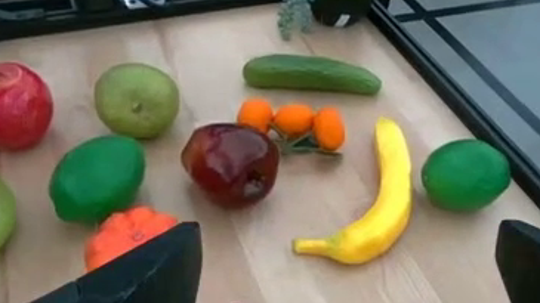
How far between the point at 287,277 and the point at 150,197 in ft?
0.495

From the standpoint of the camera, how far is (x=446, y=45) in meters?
2.159

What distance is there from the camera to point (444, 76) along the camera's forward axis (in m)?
0.585

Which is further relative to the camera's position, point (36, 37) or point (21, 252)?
point (36, 37)

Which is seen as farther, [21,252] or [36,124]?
[36,124]

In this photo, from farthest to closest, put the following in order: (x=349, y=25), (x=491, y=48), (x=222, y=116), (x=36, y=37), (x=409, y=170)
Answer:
(x=491, y=48) > (x=349, y=25) > (x=36, y=37) > (x=222, y=116) > (x=409, y=170)

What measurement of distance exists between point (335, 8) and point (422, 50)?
129 millimetres

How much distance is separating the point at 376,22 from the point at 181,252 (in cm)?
64.1

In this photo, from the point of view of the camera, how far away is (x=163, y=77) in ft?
1.585

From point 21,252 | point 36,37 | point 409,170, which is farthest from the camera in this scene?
point 36,37

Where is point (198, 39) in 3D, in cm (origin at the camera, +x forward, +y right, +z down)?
(63.3, -9.1, -14.7)

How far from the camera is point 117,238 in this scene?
14.10 inches

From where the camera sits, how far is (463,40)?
219.0 cm

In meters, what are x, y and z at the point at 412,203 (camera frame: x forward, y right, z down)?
(0.466, 0.142, 0.052)

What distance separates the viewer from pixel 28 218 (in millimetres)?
433

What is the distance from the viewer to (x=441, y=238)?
1.444 feet

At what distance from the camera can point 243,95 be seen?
0.563 metres

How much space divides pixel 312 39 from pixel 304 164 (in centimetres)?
23.0

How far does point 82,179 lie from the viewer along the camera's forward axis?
1.305ft

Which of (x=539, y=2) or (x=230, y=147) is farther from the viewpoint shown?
(x=539, y=2)

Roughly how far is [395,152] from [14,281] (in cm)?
35.3

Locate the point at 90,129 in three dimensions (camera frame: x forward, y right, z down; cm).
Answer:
(51.1, -18.5, -2.3)

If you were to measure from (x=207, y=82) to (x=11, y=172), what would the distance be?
227 millimetres
